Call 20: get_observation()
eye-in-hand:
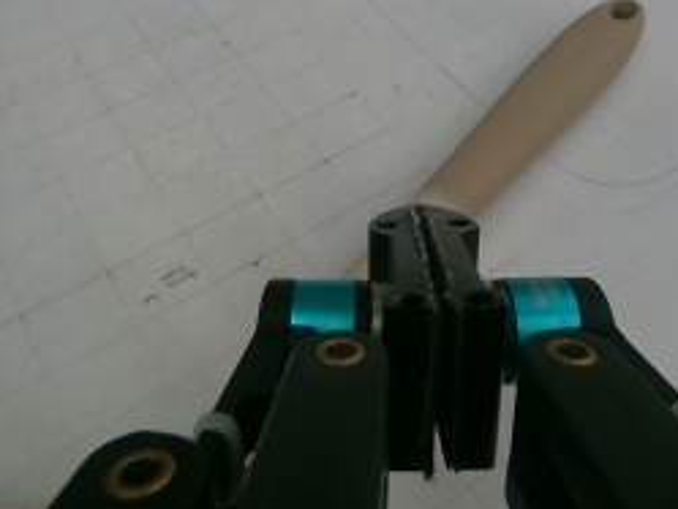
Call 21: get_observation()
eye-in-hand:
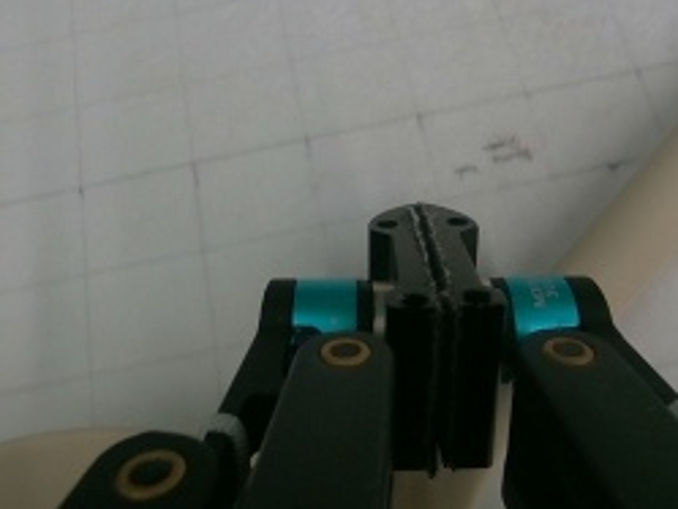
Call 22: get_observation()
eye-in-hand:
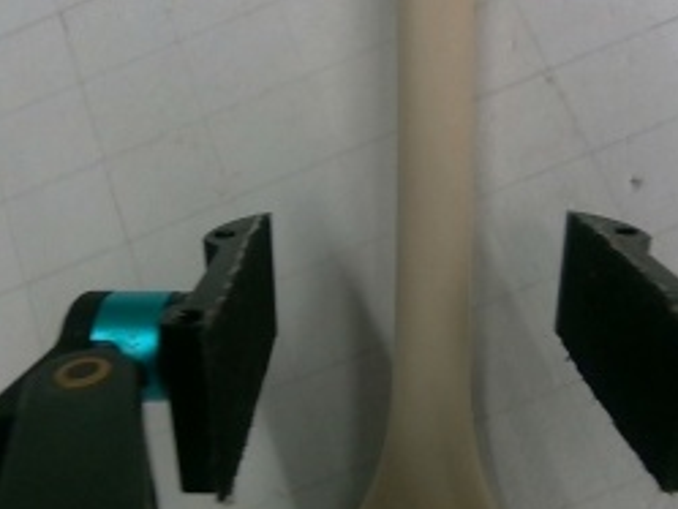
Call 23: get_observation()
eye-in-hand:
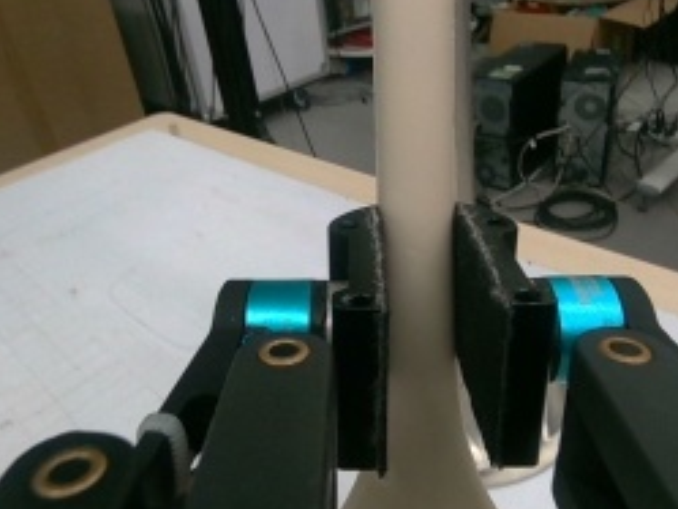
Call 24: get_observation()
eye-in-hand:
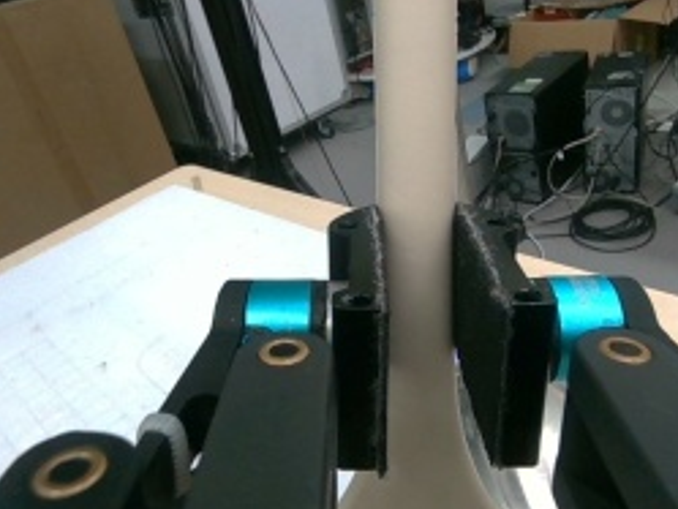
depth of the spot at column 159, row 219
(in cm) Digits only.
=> 76.9
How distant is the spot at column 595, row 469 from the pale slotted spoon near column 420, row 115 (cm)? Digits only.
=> 5.8
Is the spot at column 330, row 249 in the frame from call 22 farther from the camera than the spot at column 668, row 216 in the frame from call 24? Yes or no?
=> No.
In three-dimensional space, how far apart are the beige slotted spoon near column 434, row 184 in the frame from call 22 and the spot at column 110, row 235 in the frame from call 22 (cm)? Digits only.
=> 6.8
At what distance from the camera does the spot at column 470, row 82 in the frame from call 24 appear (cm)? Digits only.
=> 293.7
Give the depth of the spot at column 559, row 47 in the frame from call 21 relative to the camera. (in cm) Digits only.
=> 12.3
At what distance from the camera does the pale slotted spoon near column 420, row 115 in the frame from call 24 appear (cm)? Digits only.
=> 9.7
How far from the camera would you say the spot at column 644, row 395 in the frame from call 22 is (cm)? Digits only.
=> 7.1
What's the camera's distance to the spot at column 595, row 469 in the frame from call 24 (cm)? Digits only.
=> 6.7
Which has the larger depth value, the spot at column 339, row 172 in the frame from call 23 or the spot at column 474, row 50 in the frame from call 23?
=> spot at column 474, row 50 in the frame from call 23
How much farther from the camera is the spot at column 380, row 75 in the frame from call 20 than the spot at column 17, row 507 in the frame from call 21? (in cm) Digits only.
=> 11.0
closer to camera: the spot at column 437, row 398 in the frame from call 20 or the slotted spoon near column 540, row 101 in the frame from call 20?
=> spot at column 437, row 398 in the frame from call 20
